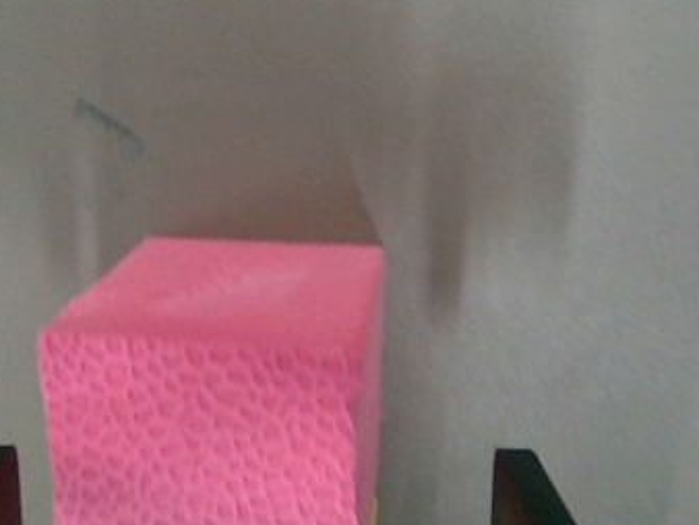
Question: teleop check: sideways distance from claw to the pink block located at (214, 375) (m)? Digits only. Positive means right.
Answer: -0.006

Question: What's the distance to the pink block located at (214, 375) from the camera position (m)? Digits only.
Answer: 0.140

